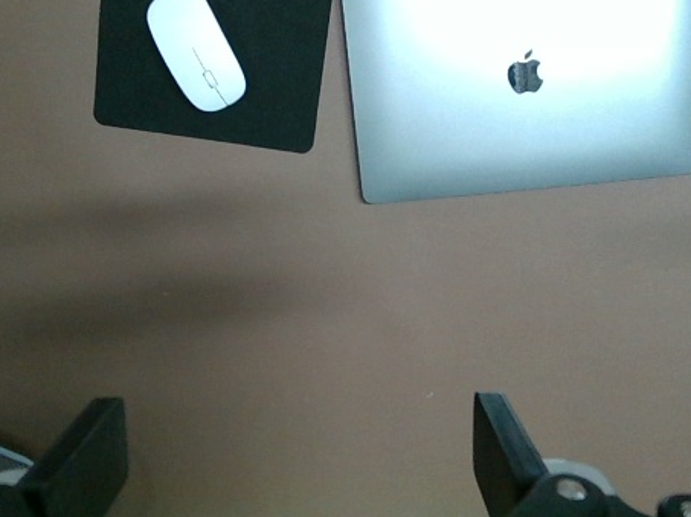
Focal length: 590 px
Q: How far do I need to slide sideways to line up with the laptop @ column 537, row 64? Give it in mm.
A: 183 millimetres to the right.
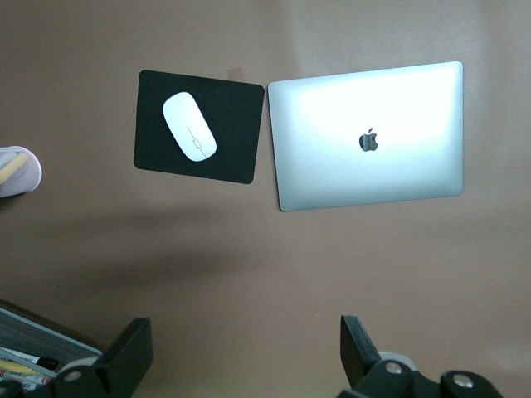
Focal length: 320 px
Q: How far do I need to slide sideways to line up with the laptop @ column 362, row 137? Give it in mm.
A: 162 millimetres to the right.
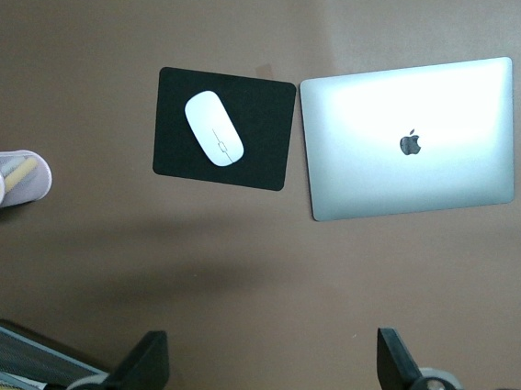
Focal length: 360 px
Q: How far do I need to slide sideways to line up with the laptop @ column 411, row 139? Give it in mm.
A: 178 millimetres to the right.
